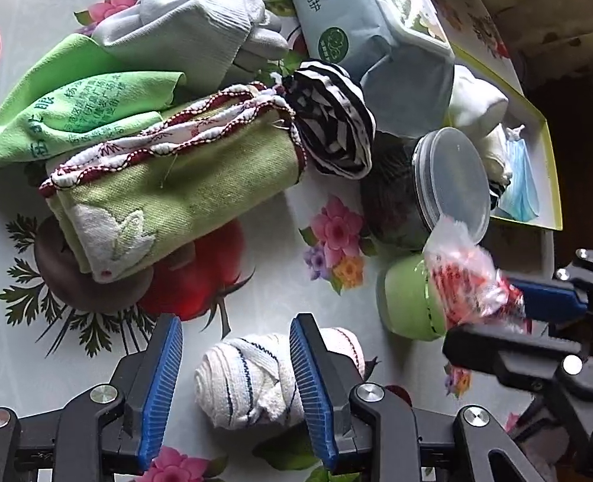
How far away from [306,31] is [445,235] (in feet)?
0.534

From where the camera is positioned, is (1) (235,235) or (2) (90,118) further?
(1) (235,235)

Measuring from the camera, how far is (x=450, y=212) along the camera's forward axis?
0.633 feet

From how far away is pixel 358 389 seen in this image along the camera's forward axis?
0.272 feet

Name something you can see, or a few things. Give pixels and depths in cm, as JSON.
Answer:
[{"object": "folded green towel", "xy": [175, 184], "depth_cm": 14.0}]

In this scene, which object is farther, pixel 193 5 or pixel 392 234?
pixel 392 234

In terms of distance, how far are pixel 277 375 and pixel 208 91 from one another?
0.138 metres

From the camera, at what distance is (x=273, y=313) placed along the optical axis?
0.193 m

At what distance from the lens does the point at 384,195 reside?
0.219 m

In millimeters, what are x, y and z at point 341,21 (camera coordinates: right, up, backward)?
(32, 129, -187)

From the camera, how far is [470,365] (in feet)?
0.385

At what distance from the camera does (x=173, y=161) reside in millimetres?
135

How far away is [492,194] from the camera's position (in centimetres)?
26.6

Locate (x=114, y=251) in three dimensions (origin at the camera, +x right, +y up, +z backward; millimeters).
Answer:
(-69, -4, -126)

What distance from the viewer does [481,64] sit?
0.302m

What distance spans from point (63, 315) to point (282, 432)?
0.444 ft

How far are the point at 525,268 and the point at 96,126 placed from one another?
0.446 metres

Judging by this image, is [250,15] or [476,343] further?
[250,15]
